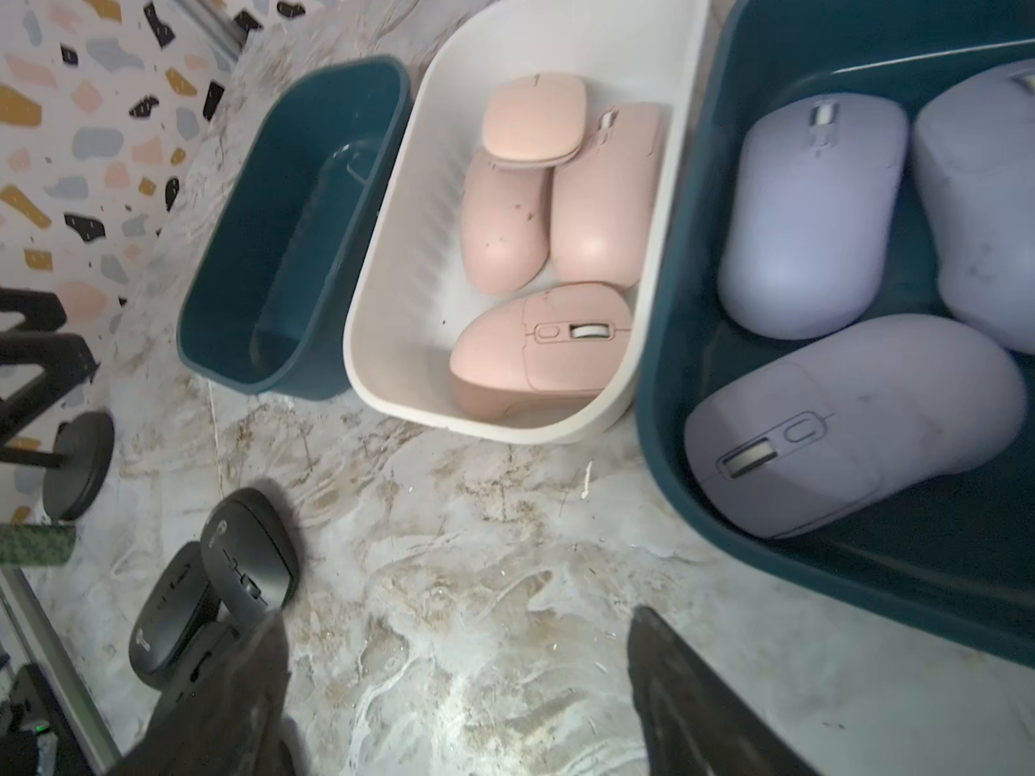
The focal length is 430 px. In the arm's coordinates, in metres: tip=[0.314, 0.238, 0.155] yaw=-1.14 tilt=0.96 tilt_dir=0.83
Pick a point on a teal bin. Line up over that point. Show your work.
Teal bin: at (966, 559)
Going straight down, the gripper lands at: (602, 605)
Error right in the picture ≈ 0.128 m
Error up in the picture ≈ 0.018 m
Picture right, in the arm's axes = (cos(yaw), sin(yaw)) = (cos(-1.14), sin(-1.14)) = (0.418, -0.909)
Picture up, in the arm's axes = (-sin(yaw), cos(yaw)) = (0.909, 0.418)
Move = error right × picture right + error up × picture up = 0.128 × (0.418, -0.909) + 0.018 × (0.909, 0.418) = (0.070, -0.109) m
New position = tip + move = (0.314, 0.238) + (0.070, -0.109) = (0.384, 0.129) m
Distance to move = √(0.070² + (-0.109)²) = 0.130 m
Lined up to begin with (within 0.02 m)? 0.130 ≥ 0.02, so no
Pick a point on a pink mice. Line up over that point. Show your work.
Pink mice: at (539, 354)
Going straight down, the gripper lands at: (602, 605)
Error right in the picture ≈ -0.010 m
Error up in the picture ≈ 0.108 m
Picture right, in the arm's axes = (cos(yaw), sin(yaw)) = (cos(-1.14), sin(-1.14)) = (0.418, -0.909)
Picture up, in the arm's axes = (-sin(yaw), cos(yaw)) = (0.909, 0.418)
Move = error right × picture right + error up × picture up = -0.010 × (0.418, -0.909) + 0.108 × (0.909, 0.418) = (0.094, 0.054) m
New position = tip + move = (0.314, 0.238) + (0.094, 0.054) = (0.408, 0.292) m
Distance to move = √(0.094² + 0.054²) = 0.108 m
Lined up to begin with (within 0.02 m)? 0.108 ≥ 0.02, so no
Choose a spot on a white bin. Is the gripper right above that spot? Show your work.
White bin: at (630, 44)
Going straight down, the gripper lands at: (602, 605)
Error right in the picture ≈ 0.057 m
Error up in the picture ≈ 0.279 m
Picture right, in the arm's axes = (cos(yaw), sin(yaw)) = (cos(-1.14), sin(-1.14)) = (0.418, -0.909)
Picture up, in the arm's axes = (-sin(yaw), cos(yaw)) = (0.909, 0.418)
Move = error right × picture right + error up × picture up = 0.057 × (0.418, -0.909) + 0.279 × (0.909, 0.418) = (0.277, 0.065) m
New position = tip + move = (0.314, 0.238) + (0.277, 0.065) = (0.591, 0.303) m
Distance to move = √(0.277² + 0.065²) = 0.285 m
Lined up (within 0.02 m)? 0.285 ≥ 0.02, so no
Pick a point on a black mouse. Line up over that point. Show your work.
Black mouse: at (246, 545)
Going straight down, the gripper lands at: (602, 605)
Error right in the picture ≈ -0.230 m
Error up in the picture ≈ 0.028 m
Picture right, in the arm's axes = (cos(yaw), sin(yaw)) = (cos(-1.14), sin(-1.14)) = (0.418, -0.909)
Picture up, in the arm's axes = (-sin(yaw), cos(yaw)) = (0.909, 0.418)
Move = error right × picture right + error up × picture up = -0.230 × (0.418, -0.909) + 0.028 × (0.909, 0.418) = (-0.071, 0.221) m
New position = tip + move = (0.314, 0.238) + (-0.071, 0.221) = (0.243, 0.459) m
Distance to move = √((-0.071)² + 0.221²) = 0.232 m
Lined up to begin with (within 0.02 m)? 0.232 ≥ 0.02, so no
